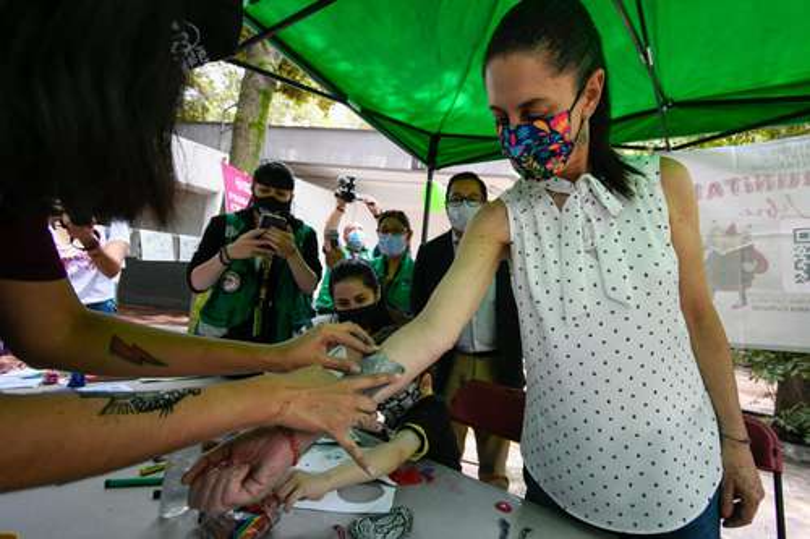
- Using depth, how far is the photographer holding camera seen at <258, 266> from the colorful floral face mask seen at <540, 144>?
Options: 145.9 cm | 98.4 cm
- 145.9 cm
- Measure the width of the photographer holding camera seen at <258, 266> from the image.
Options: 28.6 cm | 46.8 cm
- 46.8 cm
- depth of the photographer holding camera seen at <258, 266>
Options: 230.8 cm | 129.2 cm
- 230.8 cm
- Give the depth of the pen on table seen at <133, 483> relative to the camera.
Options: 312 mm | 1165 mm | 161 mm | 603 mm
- 1165 mm
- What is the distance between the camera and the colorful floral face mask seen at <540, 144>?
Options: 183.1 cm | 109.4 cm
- 109.4 cm
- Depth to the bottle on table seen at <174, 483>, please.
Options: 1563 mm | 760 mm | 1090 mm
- 1090 mm
